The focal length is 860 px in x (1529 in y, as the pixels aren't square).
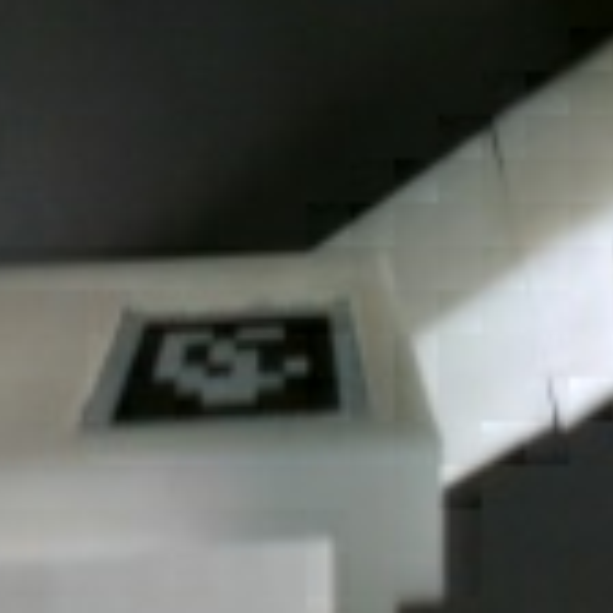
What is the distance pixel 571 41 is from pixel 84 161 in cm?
9.9

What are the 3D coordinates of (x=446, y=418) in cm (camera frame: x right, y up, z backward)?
(2.6, -1.2, -15.9)

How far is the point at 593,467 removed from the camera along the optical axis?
0.202 m

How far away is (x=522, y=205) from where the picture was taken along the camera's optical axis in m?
0.158

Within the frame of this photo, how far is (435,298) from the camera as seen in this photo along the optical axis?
15.7 centimetres

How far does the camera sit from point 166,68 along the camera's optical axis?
0.170 metres

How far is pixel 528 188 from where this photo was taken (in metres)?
0.159

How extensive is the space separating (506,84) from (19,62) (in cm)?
9.6

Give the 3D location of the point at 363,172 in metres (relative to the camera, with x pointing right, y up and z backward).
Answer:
(0.012, 0.016, -0.178)

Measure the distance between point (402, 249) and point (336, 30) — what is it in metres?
0.027

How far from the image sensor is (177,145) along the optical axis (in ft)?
0.577

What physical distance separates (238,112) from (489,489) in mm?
80

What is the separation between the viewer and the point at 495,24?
0.550 feet

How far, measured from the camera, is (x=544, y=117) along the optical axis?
16.7cm

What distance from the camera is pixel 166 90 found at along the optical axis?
0.172 metres

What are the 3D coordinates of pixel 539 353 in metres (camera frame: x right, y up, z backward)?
(0.042, -0.005, -0.155)

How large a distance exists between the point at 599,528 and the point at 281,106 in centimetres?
9.8

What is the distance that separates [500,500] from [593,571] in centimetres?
2.7
